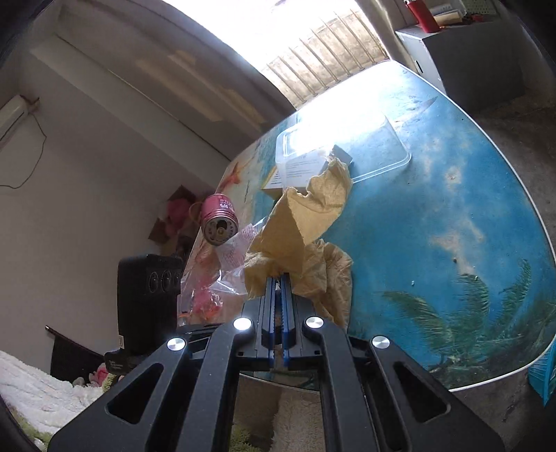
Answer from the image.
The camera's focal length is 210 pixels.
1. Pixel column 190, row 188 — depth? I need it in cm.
roughly 137.3 centimetres
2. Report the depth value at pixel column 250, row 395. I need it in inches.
roughly 7.1 inches
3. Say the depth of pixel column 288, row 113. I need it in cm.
roughly 104.9 centimetres
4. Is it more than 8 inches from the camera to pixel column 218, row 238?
yep
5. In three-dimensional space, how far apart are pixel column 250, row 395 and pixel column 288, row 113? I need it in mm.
roughly 1197 millimetres
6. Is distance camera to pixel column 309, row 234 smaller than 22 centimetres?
yep
